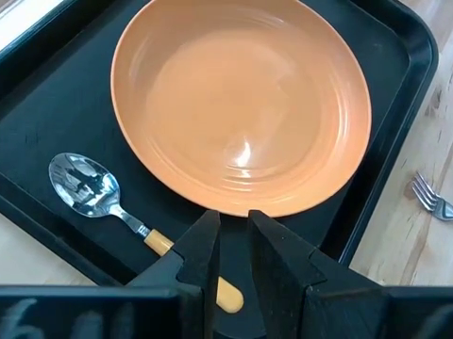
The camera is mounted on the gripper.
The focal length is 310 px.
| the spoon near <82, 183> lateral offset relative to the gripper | 11.3 centimetres left |
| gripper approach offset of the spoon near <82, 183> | 13.3 centimetres |
